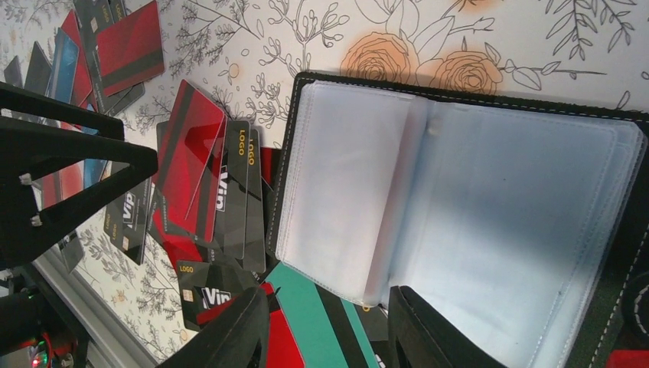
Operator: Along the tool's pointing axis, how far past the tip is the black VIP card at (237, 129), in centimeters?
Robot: Something like 12.5 cm.
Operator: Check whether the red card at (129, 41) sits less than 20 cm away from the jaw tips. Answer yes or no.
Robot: No
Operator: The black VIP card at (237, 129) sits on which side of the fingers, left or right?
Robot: Going by the photo, left.
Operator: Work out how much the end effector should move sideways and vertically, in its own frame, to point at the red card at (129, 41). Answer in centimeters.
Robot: The gripper should go 16.5 cm left and 6.5 cm up.
